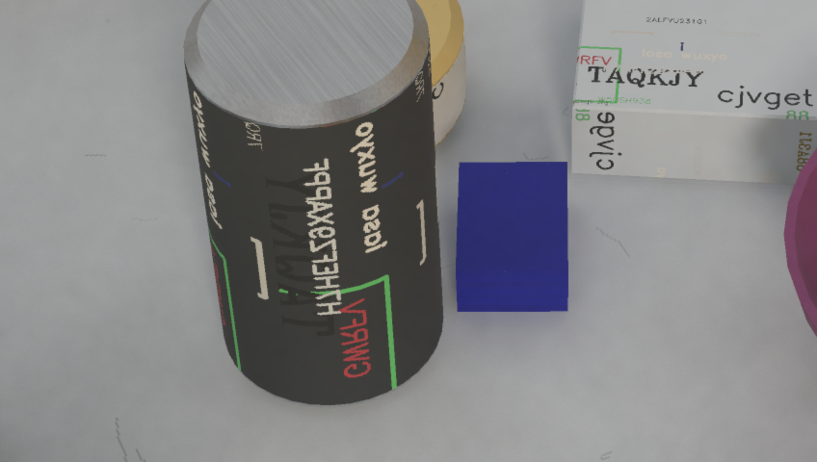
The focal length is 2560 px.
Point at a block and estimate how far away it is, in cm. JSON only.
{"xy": [512, 237], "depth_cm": 77.1}
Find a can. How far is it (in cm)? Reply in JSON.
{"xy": [319, 192], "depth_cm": 68.3}
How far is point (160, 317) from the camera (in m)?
0.780
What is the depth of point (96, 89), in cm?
85.2
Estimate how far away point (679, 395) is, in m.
0.750
